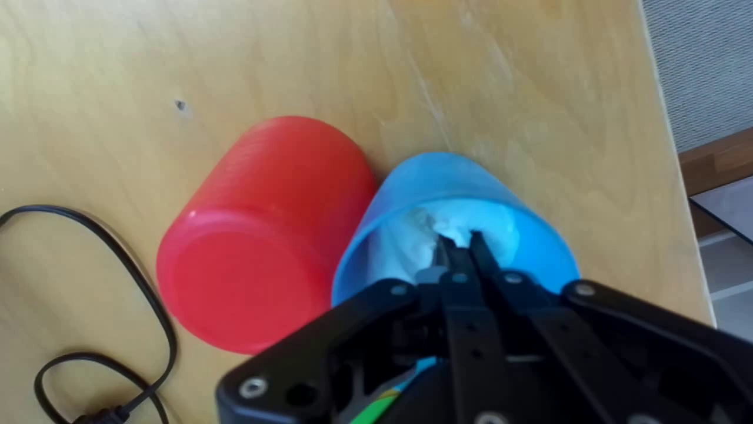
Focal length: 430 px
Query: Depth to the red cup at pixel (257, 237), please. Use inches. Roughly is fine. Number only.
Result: 5
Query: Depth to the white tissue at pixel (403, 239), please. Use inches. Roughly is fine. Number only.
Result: 7
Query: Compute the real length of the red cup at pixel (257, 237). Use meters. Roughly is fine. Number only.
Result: 0.10
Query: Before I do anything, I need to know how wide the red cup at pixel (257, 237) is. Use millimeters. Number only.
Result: 54
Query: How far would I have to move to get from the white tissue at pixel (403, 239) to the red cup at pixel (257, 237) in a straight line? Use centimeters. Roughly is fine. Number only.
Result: 6
